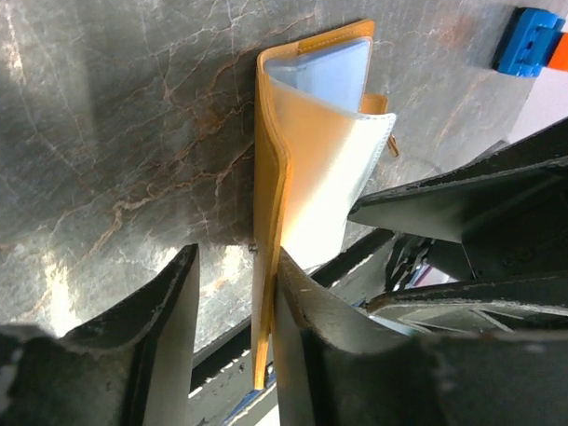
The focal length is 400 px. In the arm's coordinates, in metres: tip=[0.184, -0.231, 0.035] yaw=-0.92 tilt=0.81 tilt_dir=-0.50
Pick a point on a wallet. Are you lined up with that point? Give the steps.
Wallet: pixel (323, 123)
Going straight down, the gripper lands at: (182, 219)
Gap right in the image ≈ 0.039 m
Gap up in the image ≈ 0.042 m
Image right, in the arm's axes = (cos(yaw), sin(yaw)) = (cos(-0.92), sin(-0.92)) = (0.606, -0.796)
Image up, in the arm's axes = (-sin(yaw), cos(yaw)) = (0.796, 0.606)
Move = gap right * image right + gap up * image up = 0.039 * (0.606, -0.796) + 0.042 * (0.796, 0.606) = (0.057, -0.006) m
New position = tip + move = (0.184, -0.231) + (0.057, -0.006) = (0.241, -0.237) m
Length of the move = sqrt(0.057^2 + (-0.006)^2) = 0.057 m
Lined up (within 0.02 m)? 0.057 >= 0.02, so no
